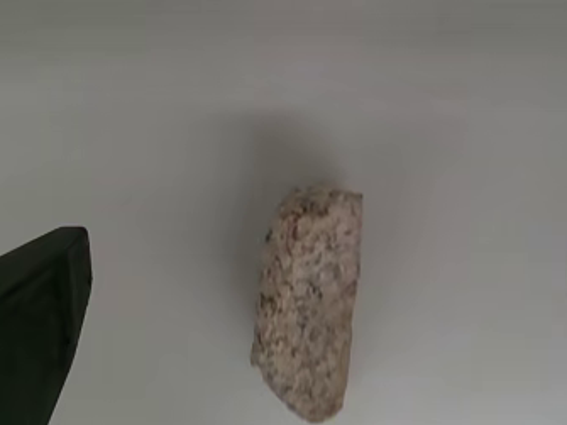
Q1. Length of the rock at (308, 298) (longest side), in centimeters? Tell me briefly.
A1. About 6.0 centimetres.

Q2. I want to know how far the rock at (308, 298) is from the camera. (Unit: centimeters) Tell me briefly.
A2. The depth is 16.7 centimetres.

